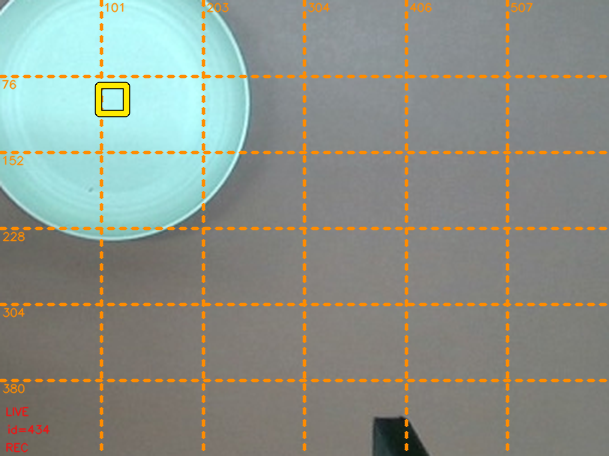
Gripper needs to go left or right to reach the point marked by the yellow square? left
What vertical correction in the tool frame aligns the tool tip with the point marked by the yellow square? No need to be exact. up 78 mm
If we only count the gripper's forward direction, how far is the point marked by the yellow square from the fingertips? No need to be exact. 429 mm
